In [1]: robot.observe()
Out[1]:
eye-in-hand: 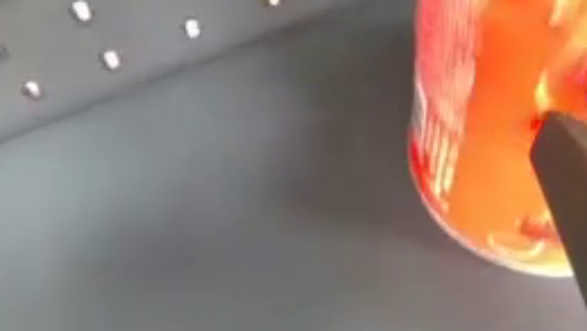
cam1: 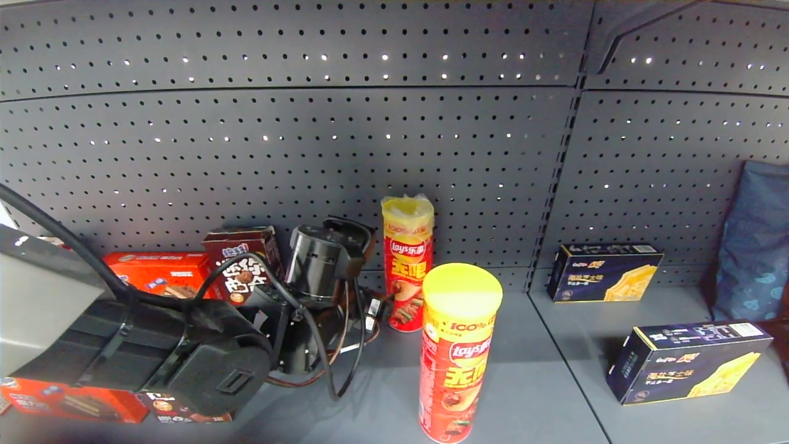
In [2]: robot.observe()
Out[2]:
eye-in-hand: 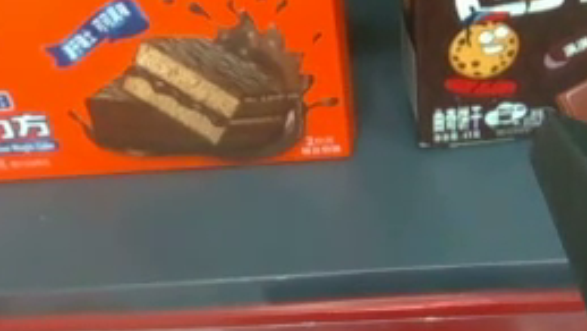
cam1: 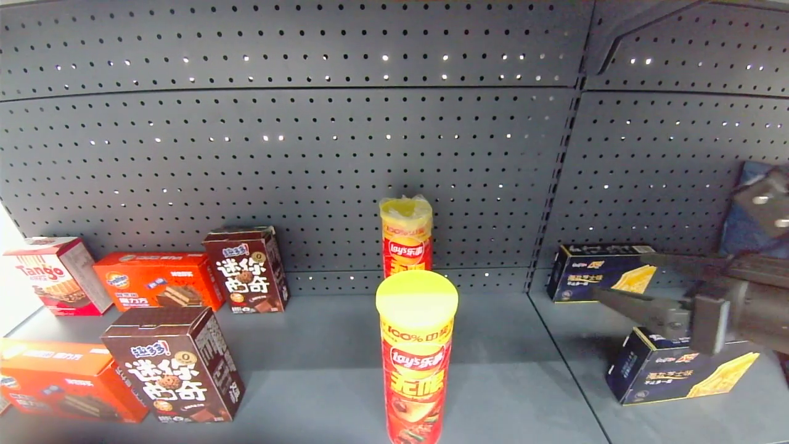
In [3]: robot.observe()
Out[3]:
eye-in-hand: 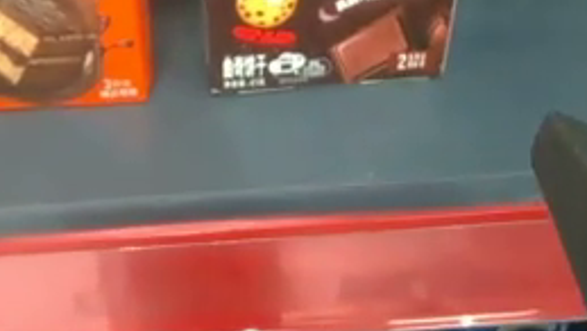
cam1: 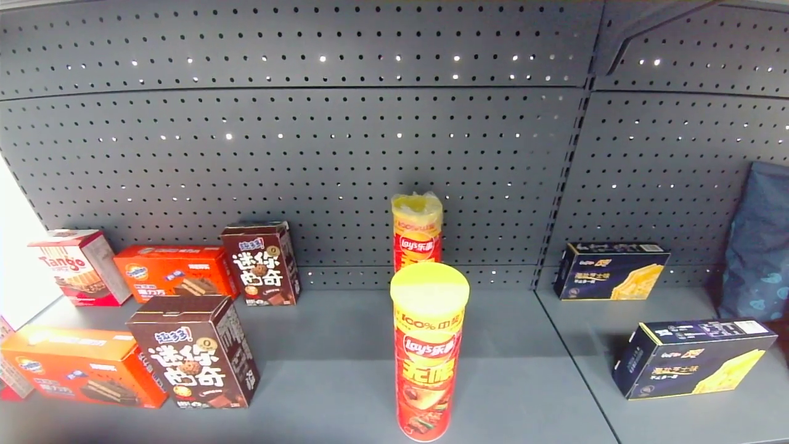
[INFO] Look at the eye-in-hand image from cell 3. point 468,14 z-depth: 13 in
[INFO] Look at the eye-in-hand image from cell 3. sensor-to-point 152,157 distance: 10 in
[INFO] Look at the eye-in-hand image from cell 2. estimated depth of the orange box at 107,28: 10 in
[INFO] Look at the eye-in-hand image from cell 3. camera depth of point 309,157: 10 in
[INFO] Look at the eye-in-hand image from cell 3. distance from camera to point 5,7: 10 in
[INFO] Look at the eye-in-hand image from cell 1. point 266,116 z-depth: 8 in
